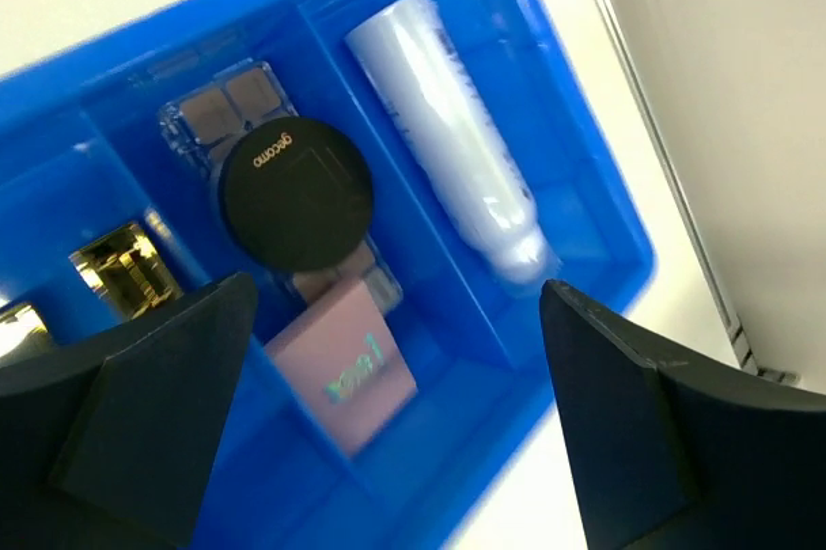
The sideways correction needed to align the end effector with the blue tray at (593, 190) is 4 inches to the right.
In the pointing direction, the distance still to close between the jaws and the brownish-pink palette is 3 inches.
Measured against the claw, the white tube lies right.
Depth-wise, along the approach, the blue tray lies in front of the fingers by 4 inches.
The lateral offset of the brownish-pink palette from the gripper fingertips is 3 inches to the left.
The along-axis distance from the fingertips to the white tube works out to 4 inches.
